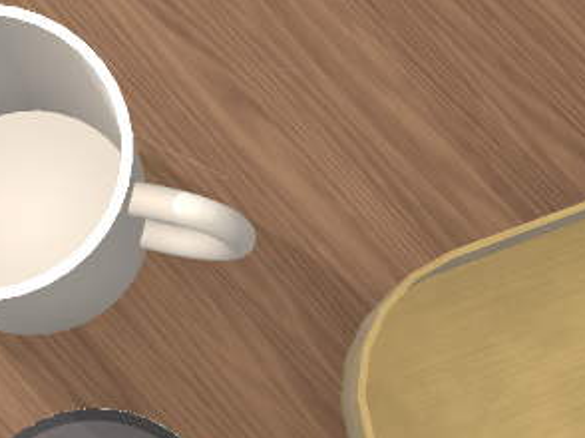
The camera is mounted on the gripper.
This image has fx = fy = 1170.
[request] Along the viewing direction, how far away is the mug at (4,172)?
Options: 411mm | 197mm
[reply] 411mm
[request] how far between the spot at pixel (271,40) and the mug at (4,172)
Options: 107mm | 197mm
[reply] 107mm
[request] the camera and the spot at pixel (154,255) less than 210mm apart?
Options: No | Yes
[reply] No
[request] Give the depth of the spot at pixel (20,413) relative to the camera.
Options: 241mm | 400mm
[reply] 400mm
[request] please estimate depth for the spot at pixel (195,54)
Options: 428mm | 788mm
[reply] 428mm
